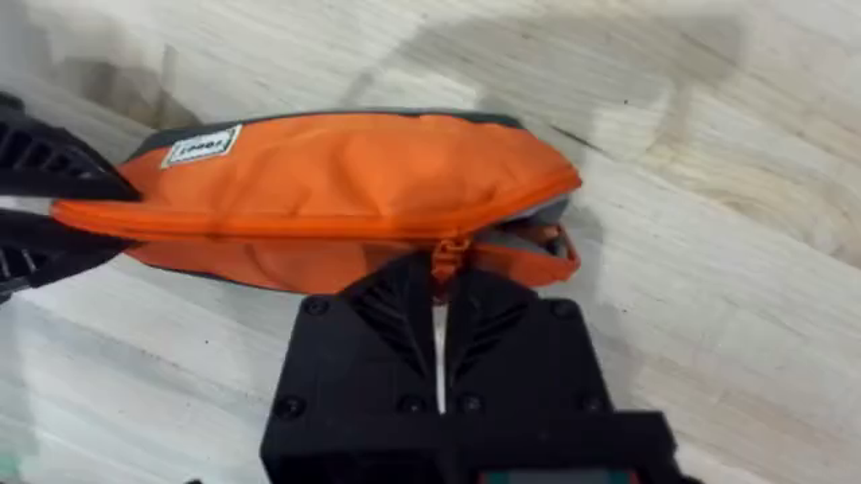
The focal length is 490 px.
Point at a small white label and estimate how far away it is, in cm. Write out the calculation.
Location: (210, 145)
Endpoints: (166, 157), (236, 138)
Size in pixels = sqrt((236 - 166)**2 + (157 - 138)**2) = 73 px
True size ~ 3.5 cm
Depth = focal length * true size / size in pixels = 490 * 3.5 / 73 = 23.5 cm
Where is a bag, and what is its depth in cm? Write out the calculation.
Location: (293, 199)
Endpoints: (51, 210), (566, 196)
Size in pixels = sqrt((566 - 51)**2 + (210 - 196)**2) = 515 px
True size ~ 20.4 cm
Depth = focal length * true size / size in pixels = 490 * 20.4 / 515 = 19.4 cm
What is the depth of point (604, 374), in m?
0.293
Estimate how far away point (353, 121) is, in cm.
22.3
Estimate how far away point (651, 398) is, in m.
0.295
